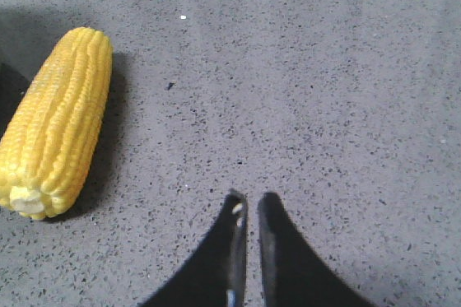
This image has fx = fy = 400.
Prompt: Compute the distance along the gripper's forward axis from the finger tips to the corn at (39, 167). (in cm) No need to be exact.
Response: approximately 9 cm

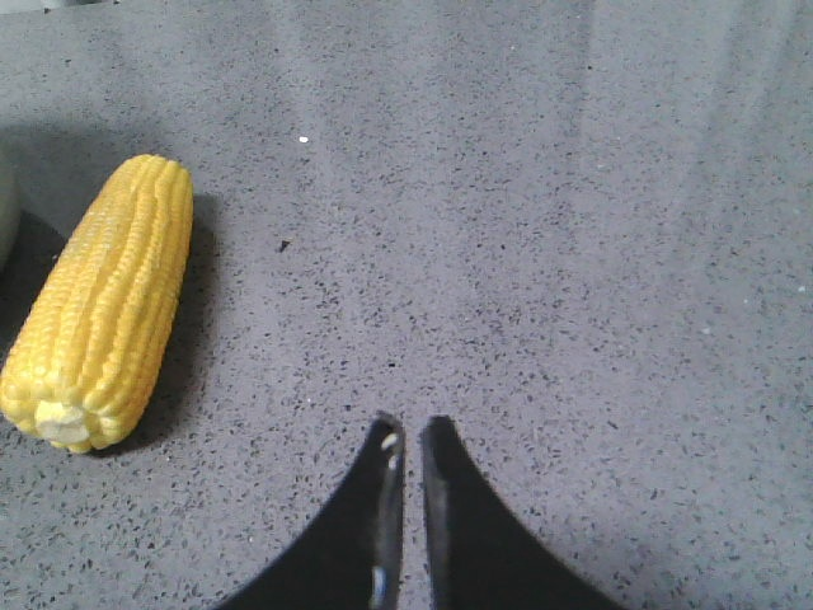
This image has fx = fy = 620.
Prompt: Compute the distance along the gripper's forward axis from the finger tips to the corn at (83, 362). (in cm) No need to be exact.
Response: approximately 9 cm

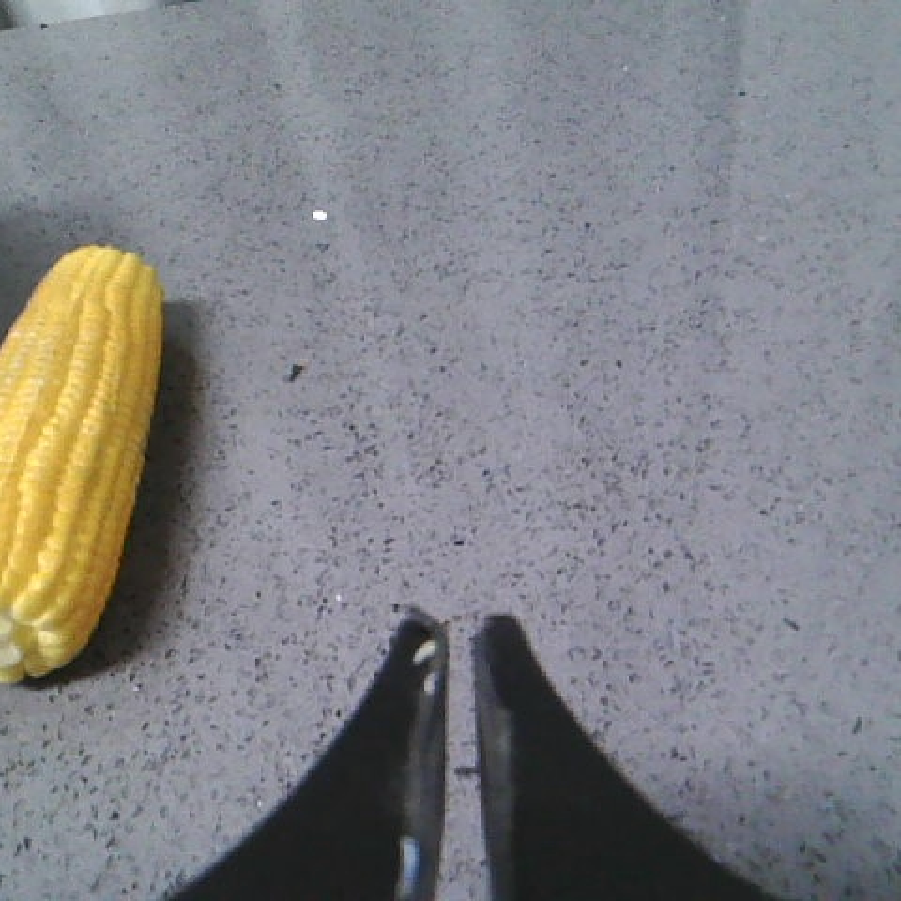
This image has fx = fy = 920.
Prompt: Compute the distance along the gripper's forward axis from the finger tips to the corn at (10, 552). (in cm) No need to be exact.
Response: approximately 10 cm

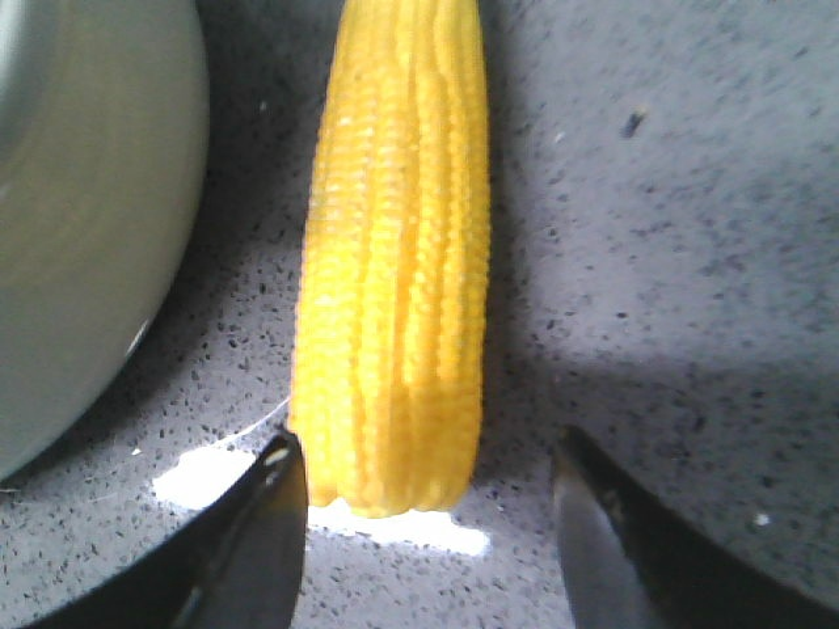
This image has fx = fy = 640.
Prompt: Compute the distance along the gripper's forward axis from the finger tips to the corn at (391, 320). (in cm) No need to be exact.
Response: approximately 3 cm

